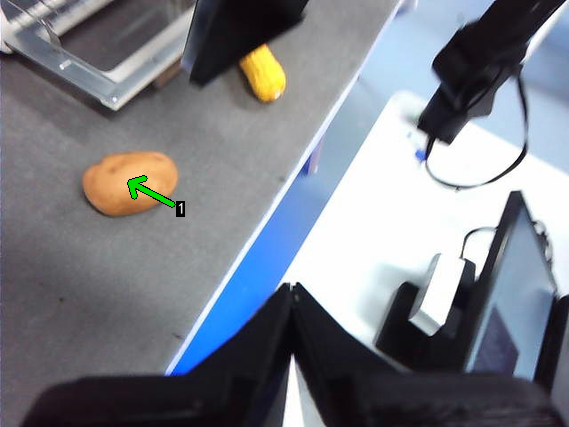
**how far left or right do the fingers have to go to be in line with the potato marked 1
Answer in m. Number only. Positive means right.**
-0.168

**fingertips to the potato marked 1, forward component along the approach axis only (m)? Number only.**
0.299

